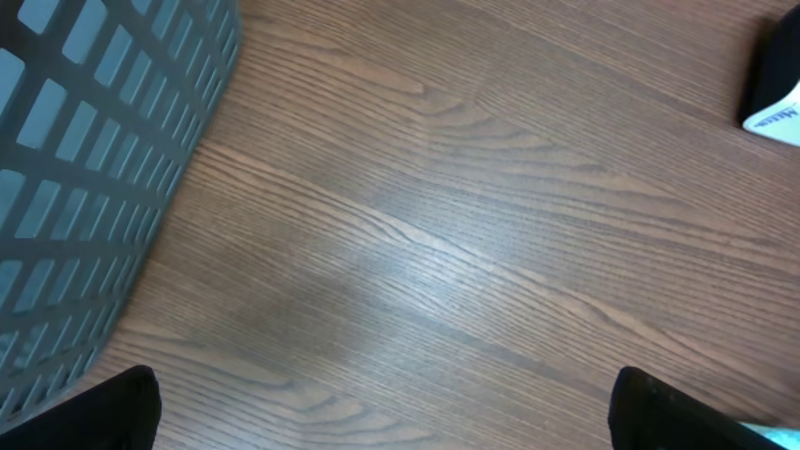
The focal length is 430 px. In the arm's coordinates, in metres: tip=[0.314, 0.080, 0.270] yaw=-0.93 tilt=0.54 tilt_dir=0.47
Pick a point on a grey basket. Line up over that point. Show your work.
Grey basket: pixel (92, 77)
Where the gripper would land: (343, 302)
Gap right in the picture ≈ -0.111 m
Gap up in the picture ≈ 0.105 m
Picture right, in the arm's axes = (cos(yaw), sin(yaw)) = (cos(-0.93), sin(-0.93)) = (0.598, -0.802)
Picture up, in the arm's axes = (-sin(yaw), cos(yaw)) = (0.802, 0.598)
Move = gap right × picture right + gap up × picture up = -0.111 × (0.598, -0.802) + 0.105 × (0.802, 0.598) = (0.018, 0.152) m
Goal = tip + move = (0.314, 0.080) + (0.018, 0.152) = (0.332, 0.232) m
Length of the move = √(0.018² + 0.152²) = 0.153 m
Lined up already (within 0.02 m)? 0.153 ≥ 0.02, so no
